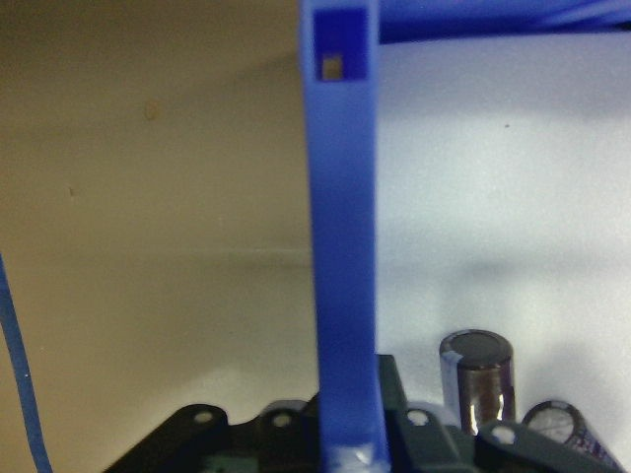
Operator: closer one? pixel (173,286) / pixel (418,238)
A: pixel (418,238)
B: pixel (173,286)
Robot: A
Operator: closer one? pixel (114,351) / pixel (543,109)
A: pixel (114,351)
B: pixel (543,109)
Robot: B
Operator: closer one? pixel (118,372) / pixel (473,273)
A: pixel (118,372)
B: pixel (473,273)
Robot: B
